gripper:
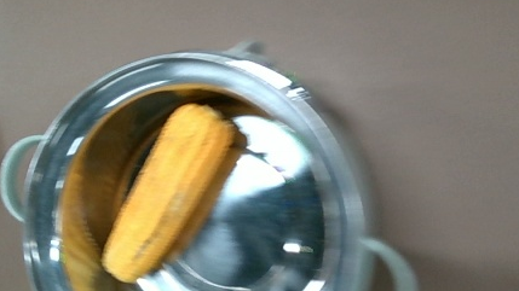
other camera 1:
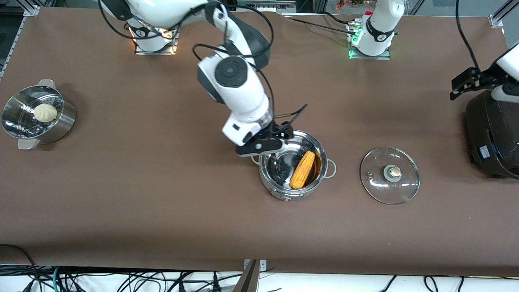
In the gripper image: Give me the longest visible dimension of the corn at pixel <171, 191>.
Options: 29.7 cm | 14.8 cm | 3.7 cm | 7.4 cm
14.8 cm
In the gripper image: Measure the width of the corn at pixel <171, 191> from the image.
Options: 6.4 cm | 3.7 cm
6.4 cm
